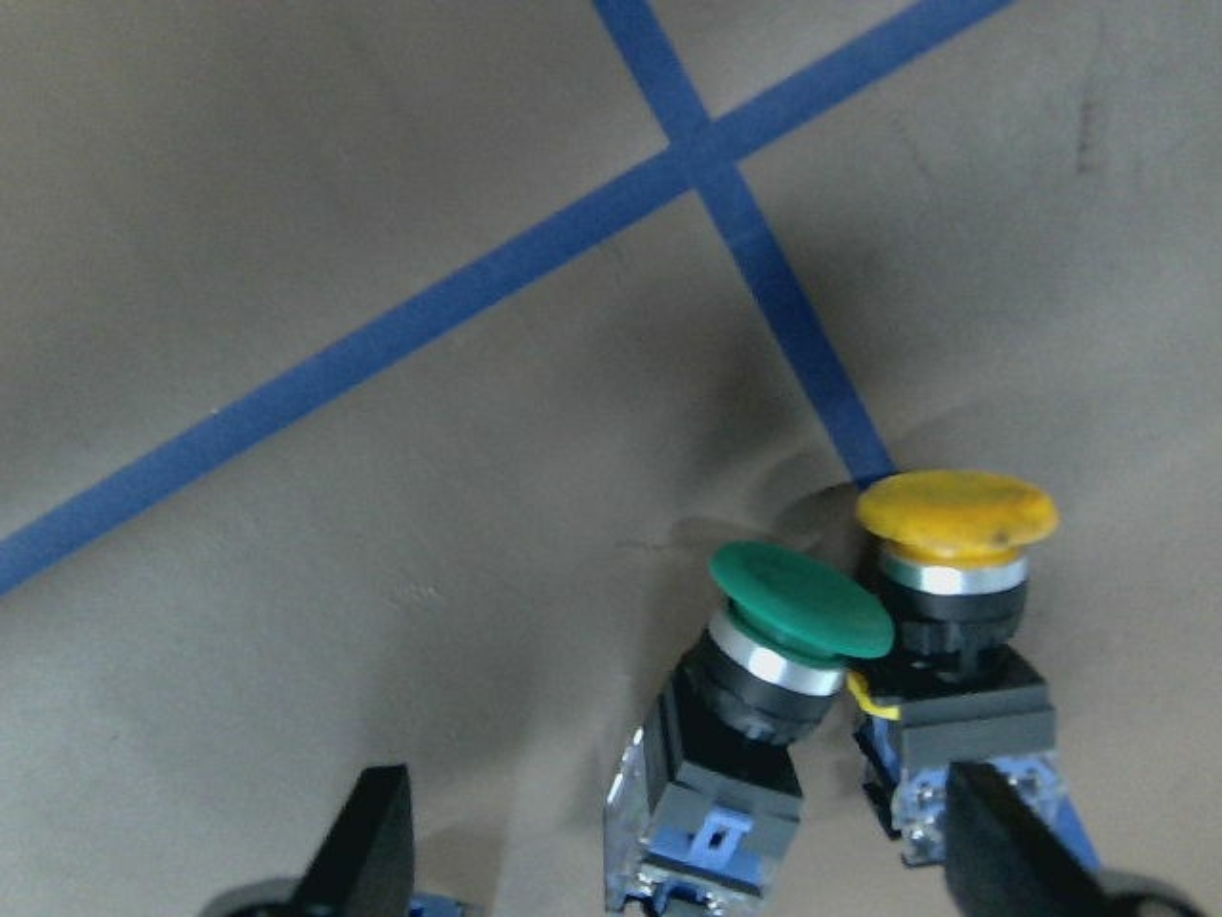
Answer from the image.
the depth at the yellow cap at (940, 516)? [millimetres] A rough figure will do. Tell me briefly.
=> 171 mm or so.
In this picture, how far from the camera is the green cap at (795, 606)? [millimetres] A rough figure will do. Tell me briefly.
=> Around 162 mm.
Okay, and how long is the green cap at (795, 606)? [millimetres] A rough figure will do. Tell me briefly.
=> close to 37 mm
